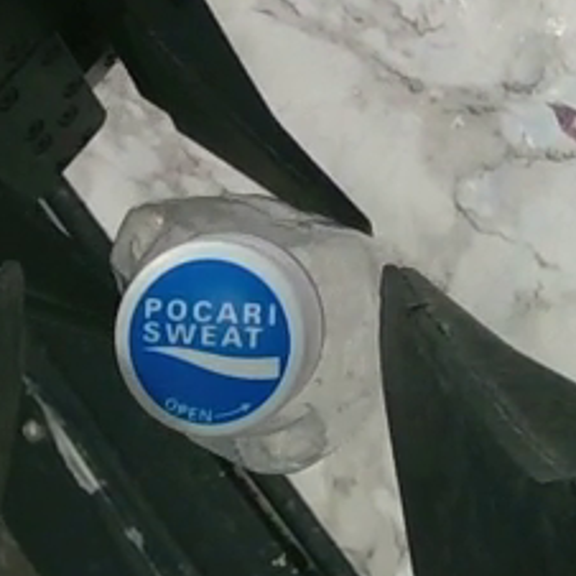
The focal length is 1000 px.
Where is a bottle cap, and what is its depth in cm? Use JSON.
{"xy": [220, 327], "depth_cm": 14.6}
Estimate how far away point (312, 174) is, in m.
0.240
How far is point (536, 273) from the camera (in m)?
0.433
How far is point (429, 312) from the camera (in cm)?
11.9
